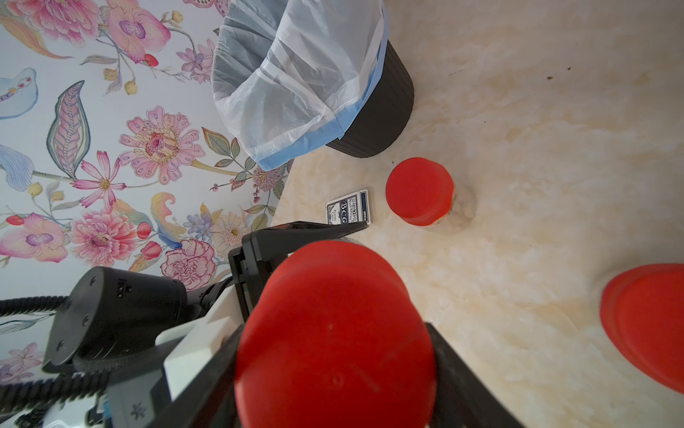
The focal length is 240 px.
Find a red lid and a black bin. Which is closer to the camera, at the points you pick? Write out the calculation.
Red lid: at (419, 189), depth: about 25.8 cm
Black bin: at (378, 123), depth: about 39.1 cm
Comparison: 25.8 < 39.1
Closer: red lid
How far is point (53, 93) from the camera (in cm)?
40.3
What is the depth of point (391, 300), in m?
0.078
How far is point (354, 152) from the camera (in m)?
0.454
